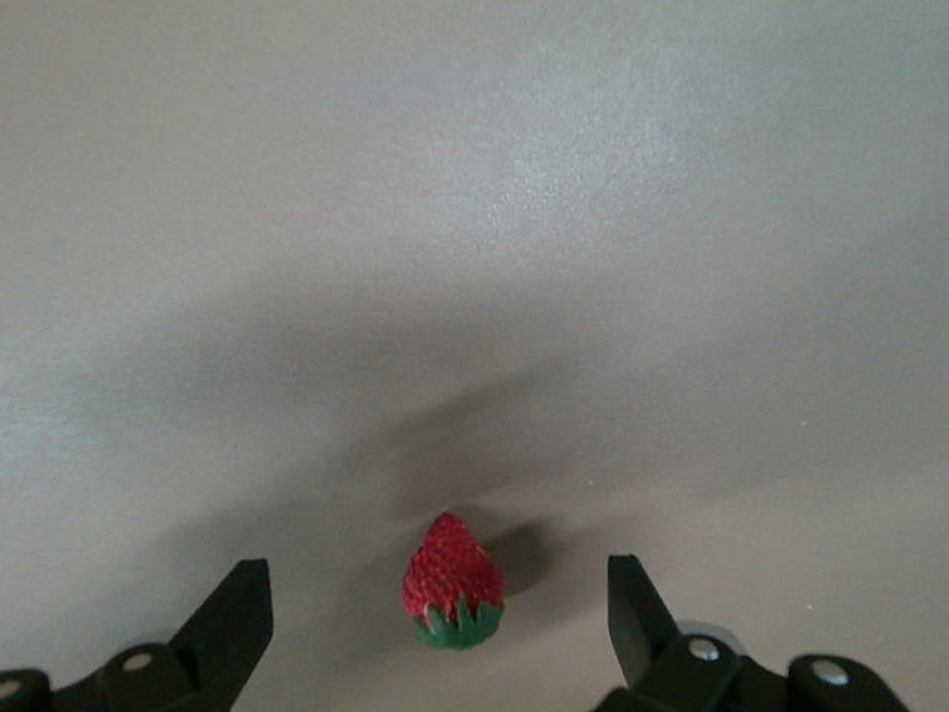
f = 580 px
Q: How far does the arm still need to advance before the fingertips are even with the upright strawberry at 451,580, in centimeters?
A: Still 1.3 centimeters.
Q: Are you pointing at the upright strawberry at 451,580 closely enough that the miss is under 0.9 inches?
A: Yes.
